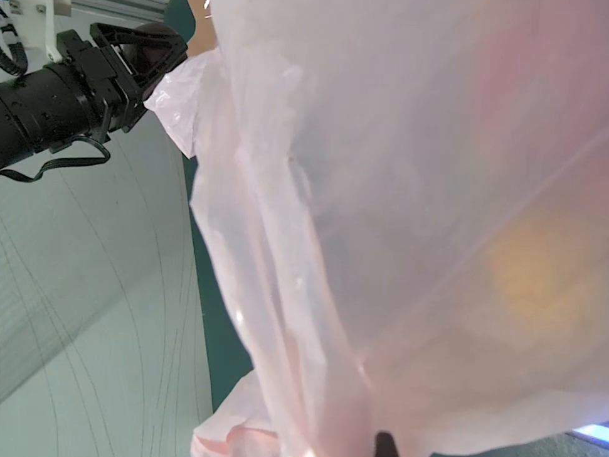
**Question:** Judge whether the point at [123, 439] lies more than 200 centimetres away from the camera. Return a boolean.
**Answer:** False

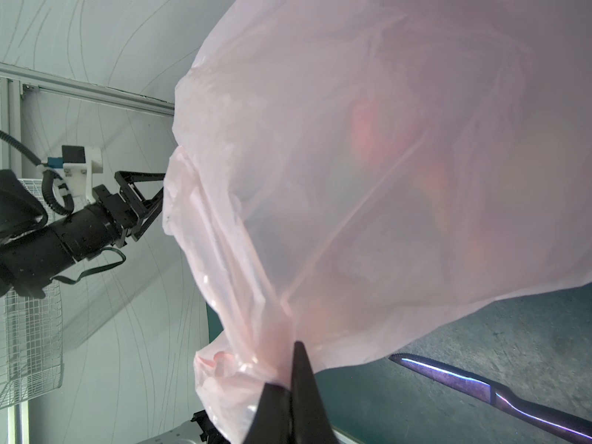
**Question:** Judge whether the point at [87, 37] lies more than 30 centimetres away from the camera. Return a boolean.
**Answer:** True

